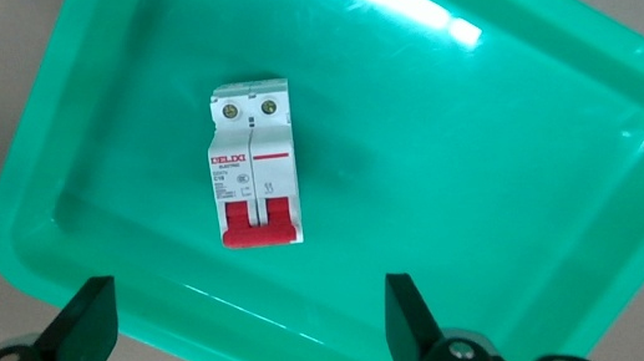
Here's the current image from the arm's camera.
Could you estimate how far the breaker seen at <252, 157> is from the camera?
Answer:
about 20.3 centimetres
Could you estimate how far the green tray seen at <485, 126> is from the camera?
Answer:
about 26.3 centimetres
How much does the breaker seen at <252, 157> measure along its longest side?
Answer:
about 7.5 centimetres
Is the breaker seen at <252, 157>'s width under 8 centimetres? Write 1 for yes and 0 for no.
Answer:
1
